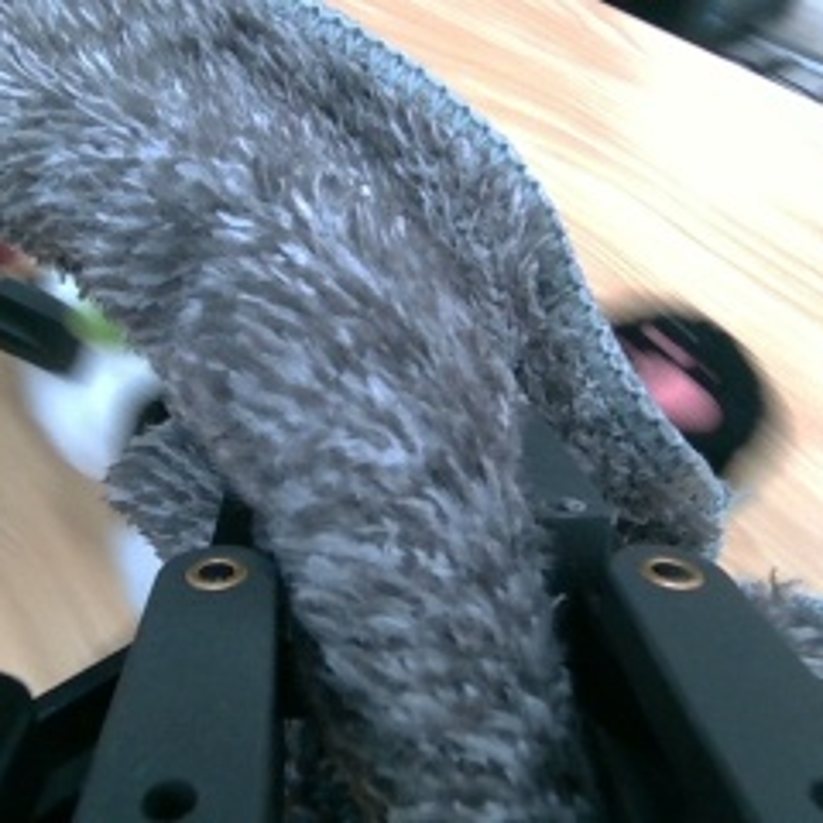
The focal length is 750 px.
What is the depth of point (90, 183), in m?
0.094
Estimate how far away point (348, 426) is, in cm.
8.0
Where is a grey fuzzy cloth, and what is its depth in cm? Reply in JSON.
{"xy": [296, 217], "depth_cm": 8.9}
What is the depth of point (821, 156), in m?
0.376
